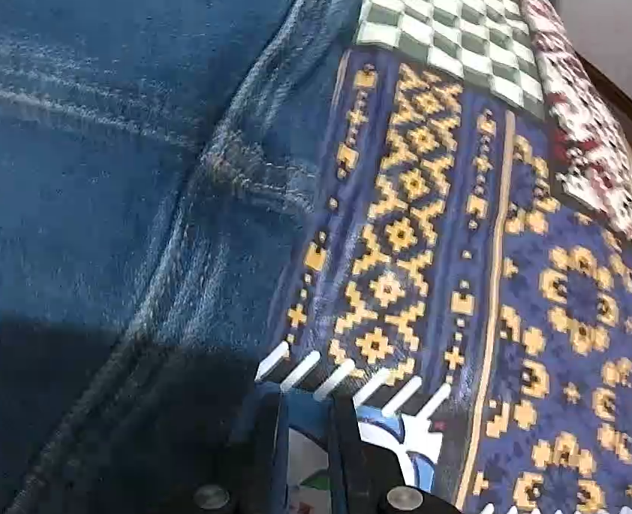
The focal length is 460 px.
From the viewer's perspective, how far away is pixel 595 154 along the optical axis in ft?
0.64

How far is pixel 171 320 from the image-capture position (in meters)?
0.10

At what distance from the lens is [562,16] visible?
1.32 metres

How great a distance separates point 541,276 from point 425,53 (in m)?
0.10

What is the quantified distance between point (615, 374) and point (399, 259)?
104 mm

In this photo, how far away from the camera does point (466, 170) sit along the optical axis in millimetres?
157

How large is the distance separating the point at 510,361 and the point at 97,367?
120 mm

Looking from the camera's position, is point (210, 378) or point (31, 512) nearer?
point (31, 512)

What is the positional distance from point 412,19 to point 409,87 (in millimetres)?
49

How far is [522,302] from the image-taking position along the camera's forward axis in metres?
0.15

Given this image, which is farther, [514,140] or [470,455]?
[514,140]

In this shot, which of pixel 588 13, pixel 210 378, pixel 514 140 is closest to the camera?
pixel 210 378

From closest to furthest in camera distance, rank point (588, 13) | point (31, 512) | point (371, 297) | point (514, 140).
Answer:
point (31, 512) < point (371, 297) < point (514, 140) < point (588, 13)

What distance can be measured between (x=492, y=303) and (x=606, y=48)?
1.84 m

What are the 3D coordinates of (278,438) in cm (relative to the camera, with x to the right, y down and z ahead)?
(-0.8, 4.0, 9.7)

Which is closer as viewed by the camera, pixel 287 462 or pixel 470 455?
pixel 287 462

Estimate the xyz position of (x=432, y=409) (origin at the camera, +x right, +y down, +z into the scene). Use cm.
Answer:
(3.4, 4.3, 12.4)

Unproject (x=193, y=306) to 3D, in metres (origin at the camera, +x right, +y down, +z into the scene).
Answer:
(-0.029, 0.012, 0.107)

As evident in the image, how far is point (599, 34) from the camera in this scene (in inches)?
52.92

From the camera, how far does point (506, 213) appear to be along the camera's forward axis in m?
0.16

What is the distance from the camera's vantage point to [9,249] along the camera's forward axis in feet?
0.26

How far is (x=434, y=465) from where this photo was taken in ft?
0.38

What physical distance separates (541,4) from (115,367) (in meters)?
0.34
